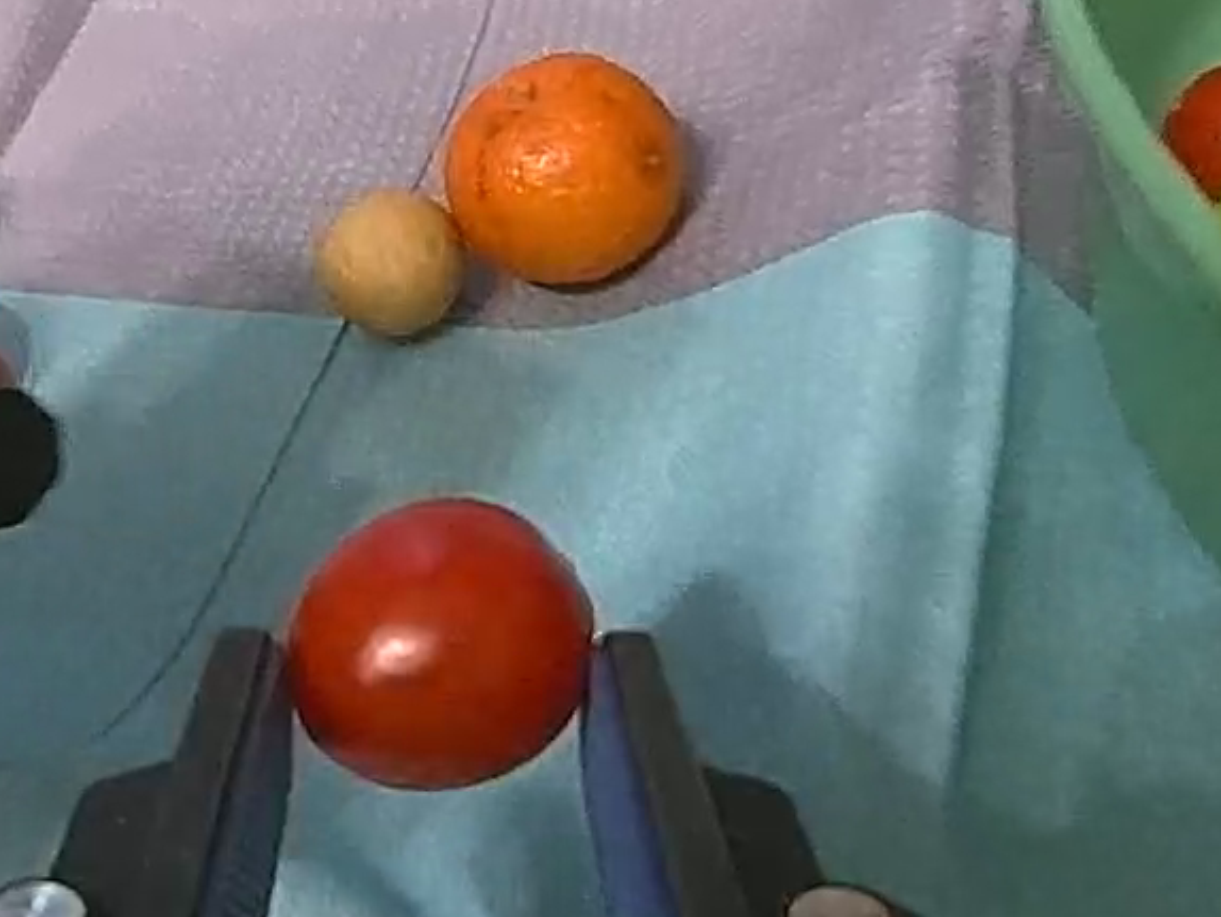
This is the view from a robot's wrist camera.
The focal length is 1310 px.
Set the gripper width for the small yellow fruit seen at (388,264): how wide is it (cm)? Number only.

2.6

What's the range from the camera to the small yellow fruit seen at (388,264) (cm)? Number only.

22.5

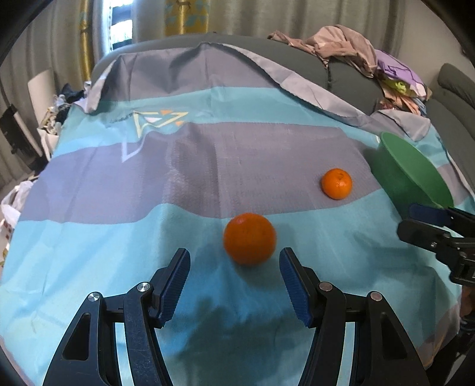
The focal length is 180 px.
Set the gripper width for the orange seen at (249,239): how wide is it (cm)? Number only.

4.4

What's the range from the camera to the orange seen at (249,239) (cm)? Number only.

13.9

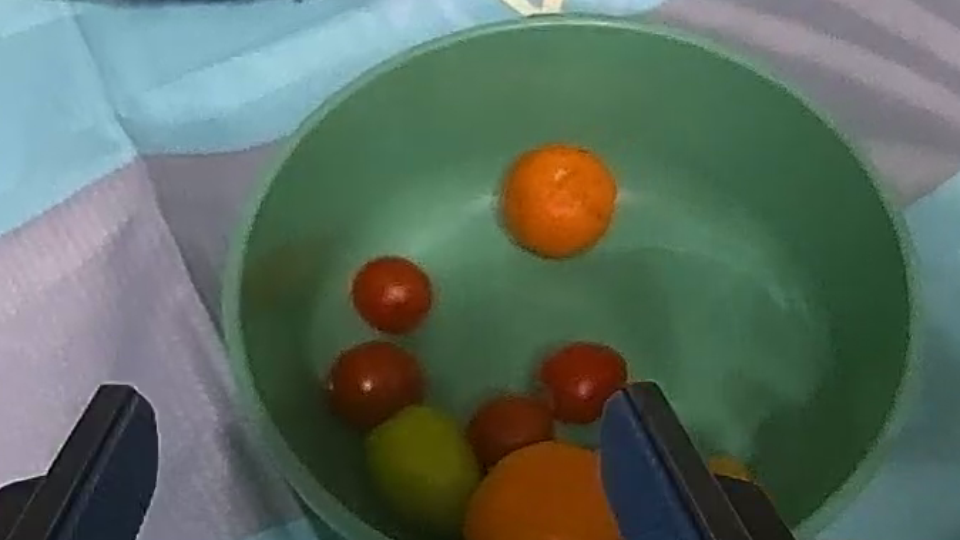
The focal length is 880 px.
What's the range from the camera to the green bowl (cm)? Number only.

30.9

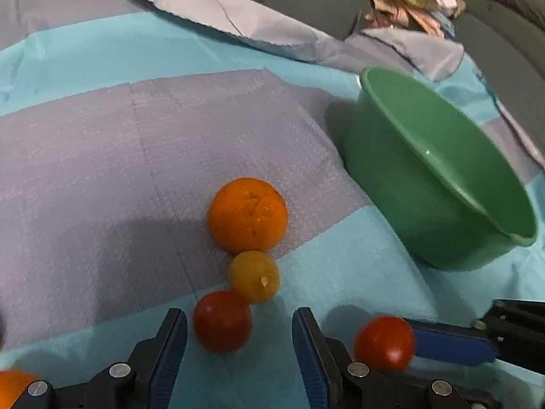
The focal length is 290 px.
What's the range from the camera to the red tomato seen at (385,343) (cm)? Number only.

10.2

